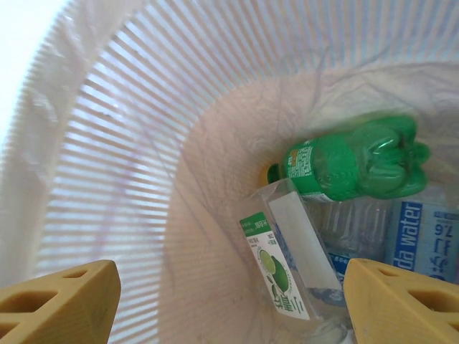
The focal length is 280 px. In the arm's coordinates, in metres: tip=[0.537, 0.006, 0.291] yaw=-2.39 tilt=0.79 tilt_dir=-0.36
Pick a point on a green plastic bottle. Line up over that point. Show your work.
Green plastic bottle: at (351, 161)
Going straight down, the gripper lands at: (314, 251)
Gap right in the picture ≈ 0.039 m
Gap up in the picture ≈ 0.071 m
Picture right, in the arm's axes = (cos(yaw), sin(yaw)) = (cos(-2.39), sin(-2.39)) = (-0.731, -0.683)
Picture up, in the arm's axes = (-sin(yaw), cos(yaw)) = (0.683, -0.731)
Move = gap right × picture right + gap up × picture up = 0.039 × (-0.731, -0.683) + 0.071 × (0.683, -0.731) = (0.020, -0.079) m
Goal = tip + move = (0.537, 0.006) + (0.020, -0.079) = (0.557, -0.073) m
Length of the move = √(0.020² + (-0.079)²) = 0.081 m
Lined up to begin with (within 0.02 m)? 0.081 ≥ 0.02, so no
